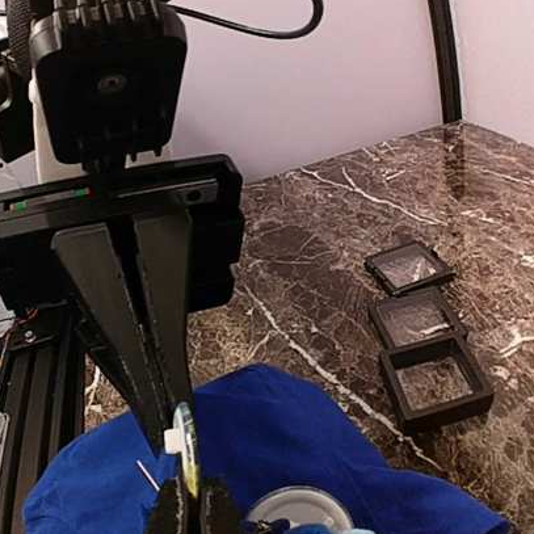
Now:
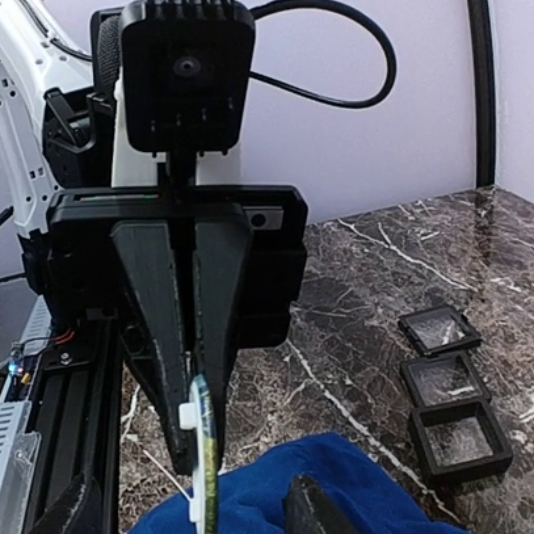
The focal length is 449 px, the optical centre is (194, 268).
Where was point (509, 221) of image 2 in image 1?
[478, 153]
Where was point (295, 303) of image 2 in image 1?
[256, 257]
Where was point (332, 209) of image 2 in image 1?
[294, 157]
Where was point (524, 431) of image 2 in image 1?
[505, 366]
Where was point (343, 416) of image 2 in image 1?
[309, 366]
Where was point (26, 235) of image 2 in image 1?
out of view
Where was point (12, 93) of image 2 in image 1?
out of view
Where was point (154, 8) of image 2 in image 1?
moved
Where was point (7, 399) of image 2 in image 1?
out of view
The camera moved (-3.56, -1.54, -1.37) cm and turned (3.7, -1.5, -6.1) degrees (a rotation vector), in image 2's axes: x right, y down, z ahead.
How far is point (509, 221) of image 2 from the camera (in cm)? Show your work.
Match in image 1: (478, 153)
Lens distortion: too large to triangulate
Estimated depth: about 59.2 cm
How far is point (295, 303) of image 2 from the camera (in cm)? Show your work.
Match in image 1: (256, 257)
Lens distortion: small
Without the rotation = (256, 257) rotated by (-3.7, 1.5, 6.1) degrees = (267, 293)
Disparity in x = 267 - 295 = -28 px
Pixels from centre = 267 - 194 = 73 px
Depth = (focal length * move right - pixels from centre * move ahead) / disparity = (449 * (-3.56) - 73 * (-1.37)) / (-28) = (-1598.44 - (-100.01)) / (-28) = -1498.43 / (-28) = 53.5 cm
